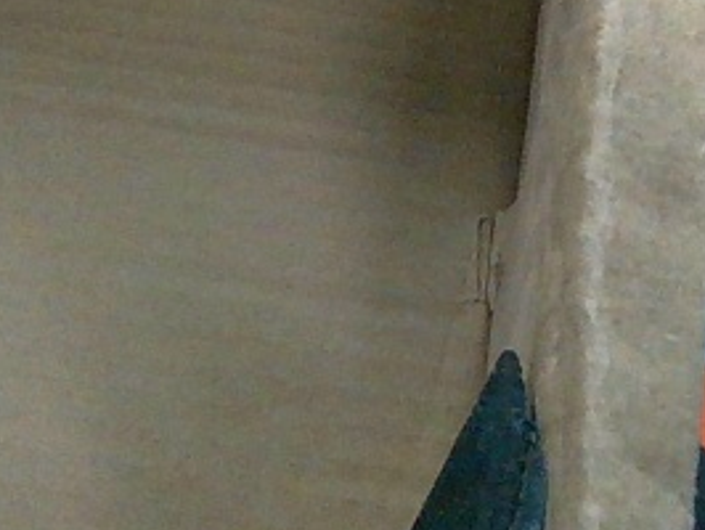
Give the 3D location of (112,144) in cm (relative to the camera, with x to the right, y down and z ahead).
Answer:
(-6.1, -3.1, 27.7)

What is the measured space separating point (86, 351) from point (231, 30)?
0.090 metres

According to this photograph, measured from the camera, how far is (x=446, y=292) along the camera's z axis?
25.8cm

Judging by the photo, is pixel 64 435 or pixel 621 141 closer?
pixel 621 141

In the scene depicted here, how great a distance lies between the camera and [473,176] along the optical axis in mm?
266

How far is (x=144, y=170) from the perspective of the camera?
0.274 metres

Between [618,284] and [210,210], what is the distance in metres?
0.205

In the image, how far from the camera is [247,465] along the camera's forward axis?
250 millimetres

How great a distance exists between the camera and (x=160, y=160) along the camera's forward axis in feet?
0.901

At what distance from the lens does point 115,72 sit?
0.283 meters

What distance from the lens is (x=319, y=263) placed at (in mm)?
263

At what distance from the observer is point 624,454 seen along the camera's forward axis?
7.3 cm

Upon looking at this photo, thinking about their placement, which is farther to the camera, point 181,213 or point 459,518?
point 181,213

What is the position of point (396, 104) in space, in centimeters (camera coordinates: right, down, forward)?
(1.1, -4.1, 27.4)

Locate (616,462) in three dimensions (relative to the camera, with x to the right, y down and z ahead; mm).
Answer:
(18, 13, 73)

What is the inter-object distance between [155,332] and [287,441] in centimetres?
4.1

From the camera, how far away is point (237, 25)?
0.931 ft

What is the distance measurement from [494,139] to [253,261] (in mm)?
67

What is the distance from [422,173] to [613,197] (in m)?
0.196
